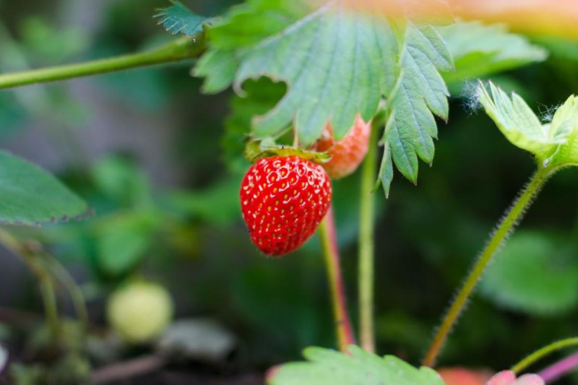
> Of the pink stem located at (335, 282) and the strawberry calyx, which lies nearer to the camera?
The strawberry calyx.
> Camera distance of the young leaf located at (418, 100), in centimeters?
About 22.2 cm.
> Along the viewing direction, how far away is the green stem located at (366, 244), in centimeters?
About 29.7 cm.
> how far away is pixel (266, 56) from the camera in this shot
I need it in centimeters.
About 22.8 cm.
